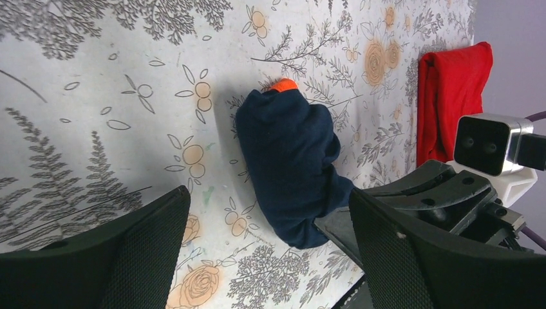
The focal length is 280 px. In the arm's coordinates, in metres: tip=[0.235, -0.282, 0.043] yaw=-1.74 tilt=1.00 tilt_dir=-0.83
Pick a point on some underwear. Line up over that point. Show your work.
Underwear: at (290, 167)
Spot straight below the gripper: (229, 180)
Offset right in the picture ≈ 0.016 m
Offset up in the picture ≈ 0.011 m
Picture right, in the arm's axes = (cos(yaw), sin(yaw)) = (cos(-1.74), sin(-1.74)) = (-0.168, -0.986)
Picture up, in the arm's axes = (-sin(yaw), cos(yaw)) = (0.986, -0.168)
Move = offset right * picture right + offset up * picture up = 0.016 * (-0.168, -0.986) + 0.011 * (0.986, -0.168) = (0.008, -0.018) m
New position = tip + move = (0.235, -0.282) + (0.008, -0.018) = (0.243, -0.300) m
Distance to move = sqrt(0.008^2 + (-0.018)^2) = 0.01970 m
Lined up before the move (within 0.02 m)? 0.01970 < 0.02, so yes
